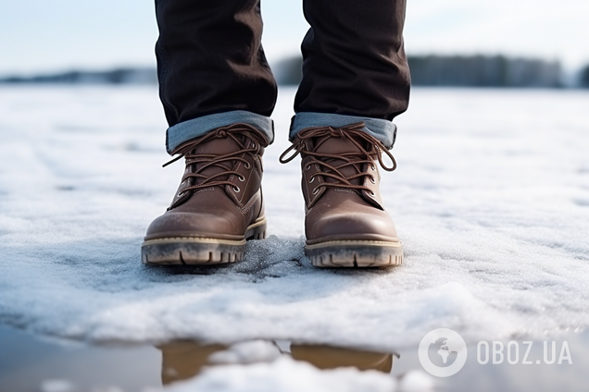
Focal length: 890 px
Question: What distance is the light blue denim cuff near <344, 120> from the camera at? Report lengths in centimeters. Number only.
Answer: 111.3

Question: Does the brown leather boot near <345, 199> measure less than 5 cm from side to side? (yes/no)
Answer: no

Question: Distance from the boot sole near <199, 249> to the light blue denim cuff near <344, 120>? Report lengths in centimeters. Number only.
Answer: 24.8

